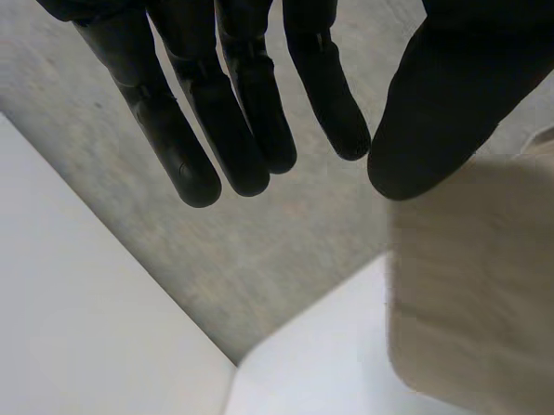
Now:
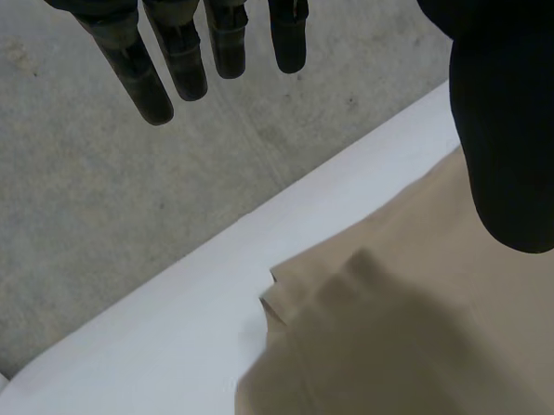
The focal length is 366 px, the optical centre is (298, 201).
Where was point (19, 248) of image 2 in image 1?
[233, 244]
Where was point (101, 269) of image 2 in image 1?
[305, 263]
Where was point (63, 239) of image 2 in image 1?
[269, 234]
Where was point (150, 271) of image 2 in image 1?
[353, 264]
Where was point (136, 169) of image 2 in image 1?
[333, 156]
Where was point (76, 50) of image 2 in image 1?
[267, 36]
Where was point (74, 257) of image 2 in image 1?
[280, 252]
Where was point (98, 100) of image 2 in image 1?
[290, 86]
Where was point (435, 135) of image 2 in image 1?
out of view
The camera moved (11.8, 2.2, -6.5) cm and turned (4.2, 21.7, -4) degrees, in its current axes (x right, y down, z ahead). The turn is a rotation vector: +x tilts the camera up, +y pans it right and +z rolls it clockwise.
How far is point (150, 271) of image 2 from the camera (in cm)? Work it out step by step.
In image 1: (353, 264)
Lens distortion: small
Without the rotation = (353, 264) rotated by (-4.2, -21.7, 4) degrees = (207, 293)
Disparity in x = 207 - 150 = 57 px
Pixels from centre = 207 - 298 = -91 px
Depth = (focal length * move right - pixels from centre * move ahead) / disparity = (366 * 11.8 - (-91) * (-6.5)) / 57 = (4318.8 - 591.5) / 57 = 3727.3 / 57 = 65.4 cm
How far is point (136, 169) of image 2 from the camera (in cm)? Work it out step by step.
In image 1: (333, 156)
Lens distortion: small
Without the rotation = (333, 156) rotated by (-4.2, -21.7, 4) degrees = (194, 180)
Disparity in x = 194 - 136 = 58 px
Pixels from centre = 194 - 298 = -104 px
Depth = (focal length * move right - pixels from centre * move ahead) / disparity = (366 * 11.8 - (-104) * (-6.5)) / 58 = (4318.8 - 676) / 58 = 3642.8 / 58 = 62.8 cm
